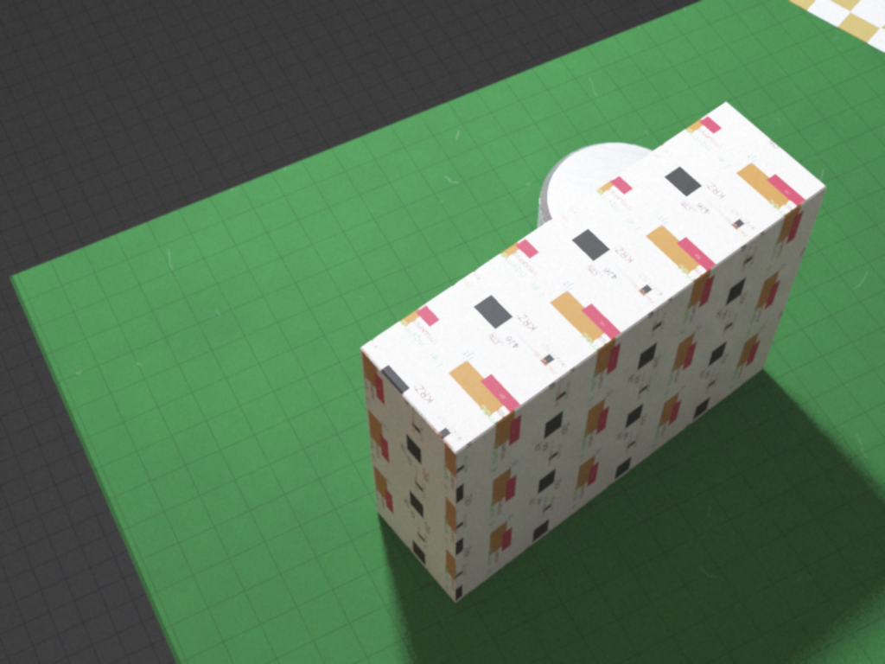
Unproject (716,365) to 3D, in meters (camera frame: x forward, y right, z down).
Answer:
(0.727, 0.135, 0.016)

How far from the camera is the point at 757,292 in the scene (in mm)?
690

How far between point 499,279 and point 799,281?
0.256 m

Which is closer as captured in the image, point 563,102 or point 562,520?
point 562,520

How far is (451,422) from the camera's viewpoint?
58.9cm

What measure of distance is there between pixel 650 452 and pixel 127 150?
1.369 meters

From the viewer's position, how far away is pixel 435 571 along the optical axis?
71.5 cm

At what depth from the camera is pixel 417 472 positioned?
0.642m

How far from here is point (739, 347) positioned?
730 mm

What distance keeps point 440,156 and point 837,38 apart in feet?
0.856

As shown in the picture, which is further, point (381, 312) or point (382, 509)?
point (381, 312)

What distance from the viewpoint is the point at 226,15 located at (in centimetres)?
211.0

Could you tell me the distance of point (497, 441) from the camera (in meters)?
0.603

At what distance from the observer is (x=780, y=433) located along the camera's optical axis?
0.764 m

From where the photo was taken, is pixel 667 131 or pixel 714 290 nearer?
pixel 714 290

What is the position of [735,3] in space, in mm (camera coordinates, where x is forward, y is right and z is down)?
(926, 184, -206)

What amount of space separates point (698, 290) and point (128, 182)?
1.429 metres
